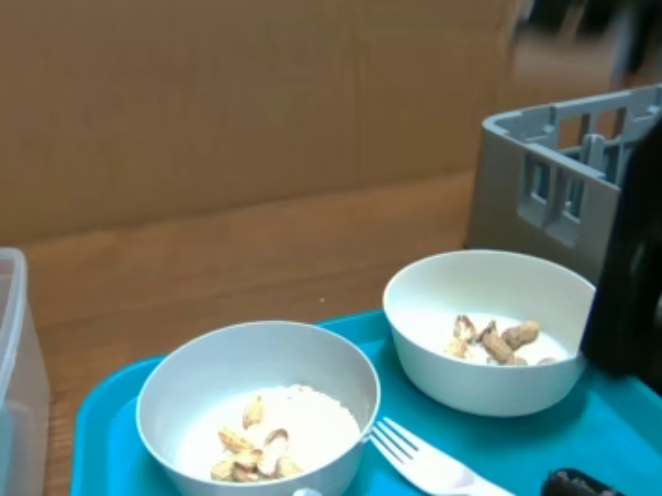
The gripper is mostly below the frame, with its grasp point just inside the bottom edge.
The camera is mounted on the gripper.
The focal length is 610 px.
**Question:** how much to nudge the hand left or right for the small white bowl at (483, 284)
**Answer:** 15.2 cm right to line up with the small white bowl at (483, 284).

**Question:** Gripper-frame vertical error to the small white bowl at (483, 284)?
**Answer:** In gripper coordinates, the vertical correction needed to align with the small white bowl at (483, 284) is 10.6 cm down.

